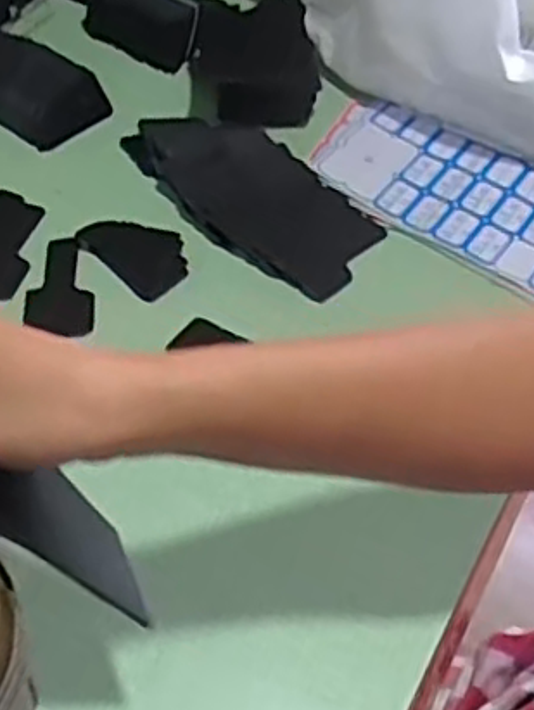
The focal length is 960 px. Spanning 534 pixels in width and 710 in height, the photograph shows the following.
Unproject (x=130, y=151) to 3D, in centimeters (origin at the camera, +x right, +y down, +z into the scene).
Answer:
(-10.2, -15.3, 70.5)

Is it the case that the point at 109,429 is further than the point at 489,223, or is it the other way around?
the point at 489,223

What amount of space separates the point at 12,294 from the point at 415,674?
33.7 centimetres

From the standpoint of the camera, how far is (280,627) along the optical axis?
1.662 ft

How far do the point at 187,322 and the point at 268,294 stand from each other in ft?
0.201

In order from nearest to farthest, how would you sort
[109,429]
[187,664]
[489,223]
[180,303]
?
[109,429] → [187,664] → [180,303] → [489,223]

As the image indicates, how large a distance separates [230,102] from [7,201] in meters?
0.183

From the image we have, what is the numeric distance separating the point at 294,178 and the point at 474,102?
0.142 meters

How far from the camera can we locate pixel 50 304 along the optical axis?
61.8cm

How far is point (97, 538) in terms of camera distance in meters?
0.423

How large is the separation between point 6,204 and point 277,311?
0.689 feet

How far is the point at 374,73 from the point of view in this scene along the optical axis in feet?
2.421

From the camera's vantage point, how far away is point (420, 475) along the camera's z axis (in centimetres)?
41.7

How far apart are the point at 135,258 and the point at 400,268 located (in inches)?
7.14

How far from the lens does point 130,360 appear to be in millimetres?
363

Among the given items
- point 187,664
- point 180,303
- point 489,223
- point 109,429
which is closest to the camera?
point 109,429

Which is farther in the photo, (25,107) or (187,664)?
(25,107)

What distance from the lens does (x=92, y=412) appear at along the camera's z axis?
0.345 meters

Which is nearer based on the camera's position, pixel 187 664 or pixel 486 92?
pixel 187 664

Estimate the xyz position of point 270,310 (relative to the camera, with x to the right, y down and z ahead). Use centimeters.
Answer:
(0.2, -3.0, 63.9)

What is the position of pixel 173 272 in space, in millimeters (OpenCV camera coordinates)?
(-62, -56, 638)

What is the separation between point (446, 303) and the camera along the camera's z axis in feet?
2.124

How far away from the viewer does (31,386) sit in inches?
13.55
